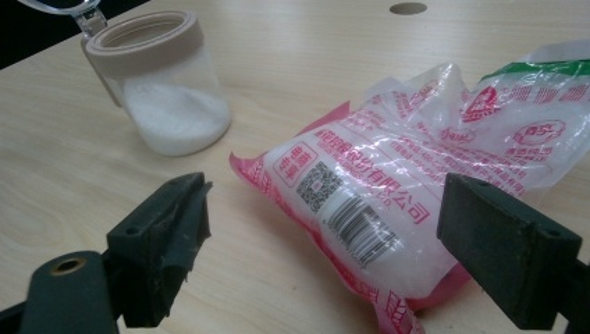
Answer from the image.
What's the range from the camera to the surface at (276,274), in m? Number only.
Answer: 0.169
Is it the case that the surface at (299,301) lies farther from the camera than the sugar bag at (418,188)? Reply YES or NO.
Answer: YES
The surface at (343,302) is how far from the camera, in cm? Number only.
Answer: 15.3
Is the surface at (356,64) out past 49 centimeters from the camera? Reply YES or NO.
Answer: NO
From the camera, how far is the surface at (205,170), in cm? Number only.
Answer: 23.8
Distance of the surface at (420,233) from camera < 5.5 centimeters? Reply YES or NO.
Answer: NO
